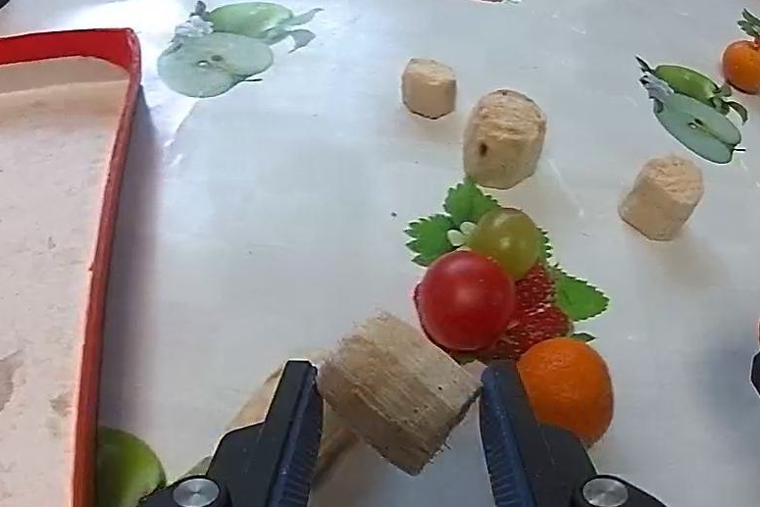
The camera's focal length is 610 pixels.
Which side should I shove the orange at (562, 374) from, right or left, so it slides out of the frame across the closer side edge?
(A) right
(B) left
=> (B)
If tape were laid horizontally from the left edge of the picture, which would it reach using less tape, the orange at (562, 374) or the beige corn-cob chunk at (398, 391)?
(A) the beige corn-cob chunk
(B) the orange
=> (A)
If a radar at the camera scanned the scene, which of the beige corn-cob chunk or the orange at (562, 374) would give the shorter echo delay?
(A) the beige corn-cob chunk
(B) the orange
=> (A)
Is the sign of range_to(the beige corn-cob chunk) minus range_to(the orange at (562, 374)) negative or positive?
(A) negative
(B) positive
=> (A)
